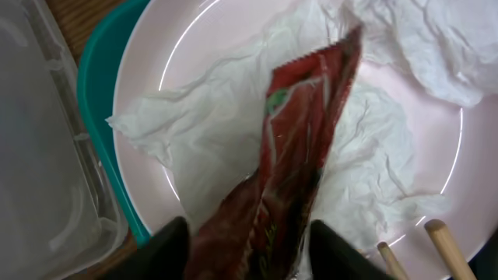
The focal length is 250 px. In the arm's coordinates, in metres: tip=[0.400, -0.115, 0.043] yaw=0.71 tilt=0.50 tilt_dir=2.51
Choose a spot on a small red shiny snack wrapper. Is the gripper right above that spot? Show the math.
Small red shiny snack wrapper: at (304, 155)
Spot straight below the gripper: (247, 230)
Gap right in the image ≈ 0.021 m
Gap up in the image ≈ 0.028 m
Image right, in the arm's axes = (cos(yaw), sin(yaw)) = (cos(0.71), sin(0.71)) = (0.758, 0.652)
Image up, in the arm's axes = (-sin(yaw), cos(yaw)) = (-0.652, 0.758)
Move = gap right × image right + gap up × image up = 0.021 × (0.758, 0.652) + 0.028 × (-0.652, 0.758) = (-0.002, 0.035) m
Target = tip + move = (0.400, -0.115) + (-0.002, 0.035) = (0.398, -0.080) m
Distance to move = √((-0.002)² + 0.035²) = 0.035 m
Lined up (within 0.02 m)? 0.035 ≥ 0.02, so no
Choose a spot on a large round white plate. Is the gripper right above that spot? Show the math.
Large round white plate: at (194, 47)
Spot straight below the gripper: (247, 230)
Gap right in the image ≈ -0.032 m
Gap up in the image ≈ 0.082 m
Image right, in the arm's axes = (cos(yaw), sin(yaw)) = (cos(0.71), sin(0.71)) = (0.758, 0.652)
Image up, in the arm's axes = (-sin(yaw), cos(yaw)) = (-0.652, 0.758)
Move = gap right × image right + gap up × image up = -0.032 × (0.758, 0.652) + 0.082 × (-0.652, 0.758) = (-0.078, 0.041) m
Target = tip + move = (0.400, -0.115) + (-0.078, 0.041) = (0.322, -0.074) m
Distance to move = √((-0.078)² + 0.041²) = 0.088 m
Lined up (within 0.02 m)? 0.088 ≥ 0.02, so no
